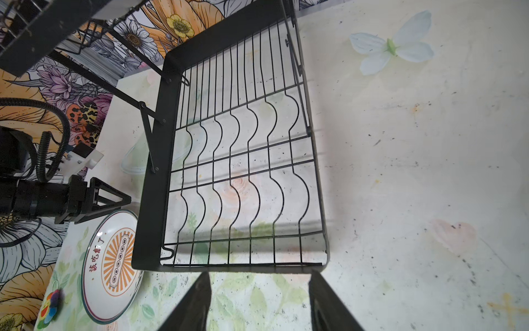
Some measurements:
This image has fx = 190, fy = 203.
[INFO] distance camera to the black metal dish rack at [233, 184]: 313mm
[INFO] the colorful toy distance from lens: 431mm
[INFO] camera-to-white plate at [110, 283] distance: 390mm
